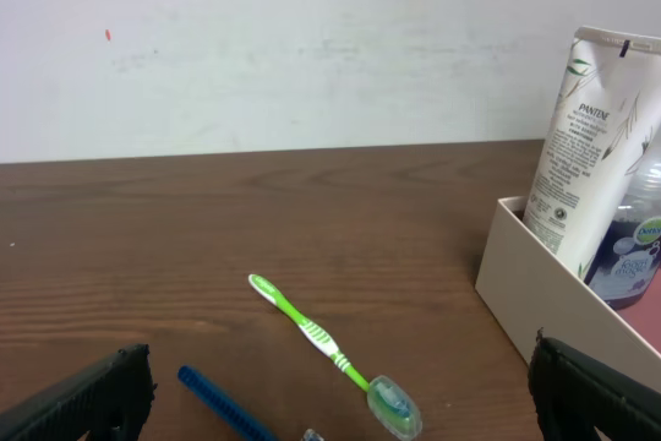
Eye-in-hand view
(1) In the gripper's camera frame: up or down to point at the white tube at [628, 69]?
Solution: up
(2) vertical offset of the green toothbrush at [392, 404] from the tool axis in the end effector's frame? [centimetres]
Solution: down by 13.0 cm
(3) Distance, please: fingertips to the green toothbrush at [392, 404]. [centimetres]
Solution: 16.4 cm
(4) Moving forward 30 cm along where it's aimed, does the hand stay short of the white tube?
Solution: no
